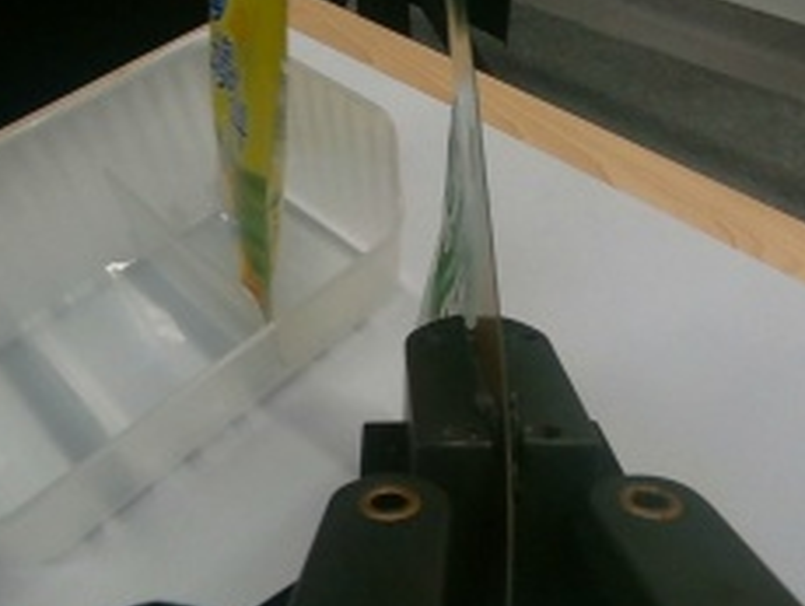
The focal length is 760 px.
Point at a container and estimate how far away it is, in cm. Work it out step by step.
Position in the image: (26, 338)
Edge pixels: (24, 120), (198, 444)
Apparent span = √((198 - 24)² + (444 - 120)²) = 368 px
Real span ≈ 16.7 cm
Distance from the camera = focal length × real span / apparent span = 760 × 16.7 / 368 = 34.5 cm
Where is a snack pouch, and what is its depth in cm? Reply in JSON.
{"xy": [243, 120], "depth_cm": 26.6}
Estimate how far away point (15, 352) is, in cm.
37.7
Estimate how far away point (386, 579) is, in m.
0.06
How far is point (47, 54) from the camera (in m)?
1.22
